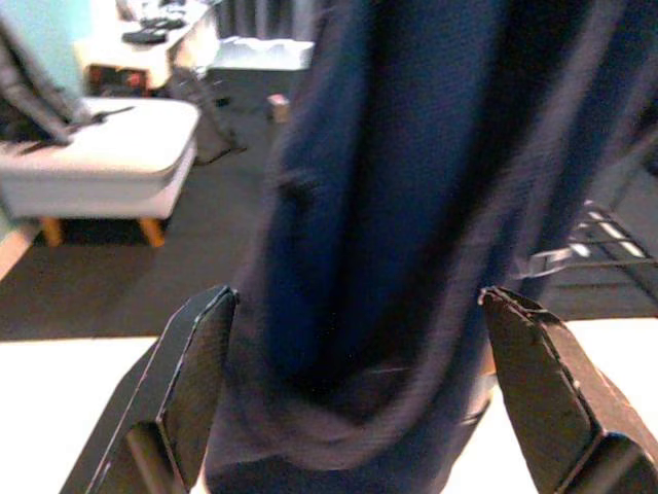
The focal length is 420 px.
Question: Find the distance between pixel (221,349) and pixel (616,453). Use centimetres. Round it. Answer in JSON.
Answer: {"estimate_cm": 8}

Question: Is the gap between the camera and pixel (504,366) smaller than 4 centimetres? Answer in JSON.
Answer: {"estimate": false}

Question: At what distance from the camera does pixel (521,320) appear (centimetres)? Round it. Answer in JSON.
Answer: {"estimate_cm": 9}

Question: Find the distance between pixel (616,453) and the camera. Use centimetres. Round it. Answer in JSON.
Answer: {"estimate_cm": 6}

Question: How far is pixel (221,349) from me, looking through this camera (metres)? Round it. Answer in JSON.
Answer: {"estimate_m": 0.10}

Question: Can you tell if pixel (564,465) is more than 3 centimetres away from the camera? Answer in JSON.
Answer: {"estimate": true}

